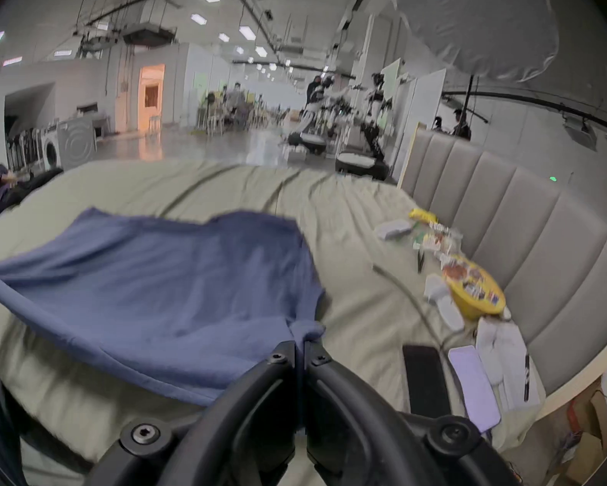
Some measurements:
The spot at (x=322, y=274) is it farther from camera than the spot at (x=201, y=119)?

No.

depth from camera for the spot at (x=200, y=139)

4.27 m.

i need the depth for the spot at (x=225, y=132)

5.09 m.

